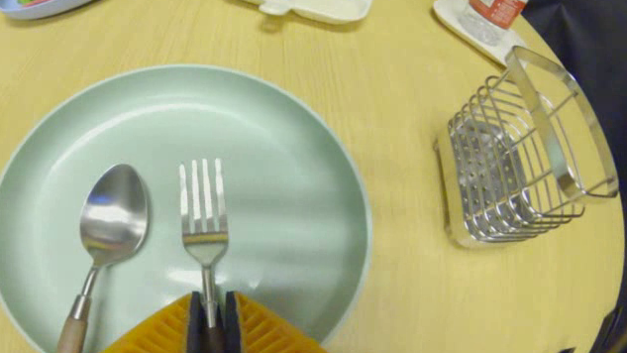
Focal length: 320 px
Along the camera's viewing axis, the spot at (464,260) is 186 millimeters out.
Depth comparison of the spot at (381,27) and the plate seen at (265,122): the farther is the spot at (381,27).
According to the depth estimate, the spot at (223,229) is 152 millimeters from the camera.
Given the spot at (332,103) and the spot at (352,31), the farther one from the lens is the spot at (352,31).
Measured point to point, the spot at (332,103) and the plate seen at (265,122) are 60 millimeters apart.
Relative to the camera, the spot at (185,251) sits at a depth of 146 millimeters.
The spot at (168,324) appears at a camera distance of 102 millimeters.
